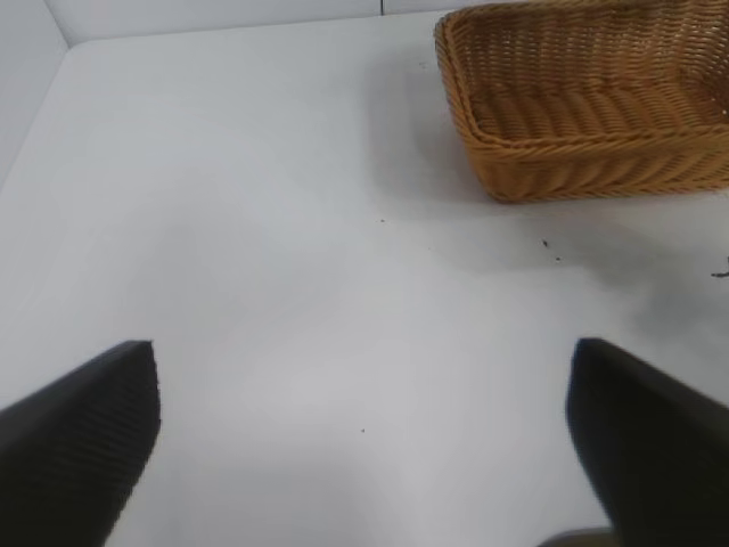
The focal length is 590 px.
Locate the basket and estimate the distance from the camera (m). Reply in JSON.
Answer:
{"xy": [581, 114], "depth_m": 0.490}

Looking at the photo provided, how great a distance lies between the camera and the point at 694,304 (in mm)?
388

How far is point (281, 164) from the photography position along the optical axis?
18.91 inches

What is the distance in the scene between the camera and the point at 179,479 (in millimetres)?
328

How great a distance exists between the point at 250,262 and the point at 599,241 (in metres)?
0.249

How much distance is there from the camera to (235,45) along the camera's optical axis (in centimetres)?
58.9

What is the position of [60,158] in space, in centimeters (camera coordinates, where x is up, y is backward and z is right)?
(8.2, -49.2, -25.8)

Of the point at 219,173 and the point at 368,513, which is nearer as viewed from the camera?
the point at 368,513

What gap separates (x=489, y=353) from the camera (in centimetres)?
37.0

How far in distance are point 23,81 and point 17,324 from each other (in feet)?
0.797

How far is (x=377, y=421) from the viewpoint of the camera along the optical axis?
13.55 inches

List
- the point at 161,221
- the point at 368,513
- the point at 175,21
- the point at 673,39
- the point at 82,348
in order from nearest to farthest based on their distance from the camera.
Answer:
the point at 368,513 → the point at 82,348 → the point at 161,221 → the point at 673,39 → the point at 175,21

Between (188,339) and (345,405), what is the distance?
0.368ft

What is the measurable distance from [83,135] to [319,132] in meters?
0.204

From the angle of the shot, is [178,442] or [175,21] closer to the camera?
[178,442]

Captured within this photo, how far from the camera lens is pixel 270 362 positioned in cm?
36.8

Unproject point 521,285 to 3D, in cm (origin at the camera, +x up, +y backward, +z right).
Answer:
(-1.8, -40.0, 10.1)

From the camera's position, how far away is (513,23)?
0.474 metres
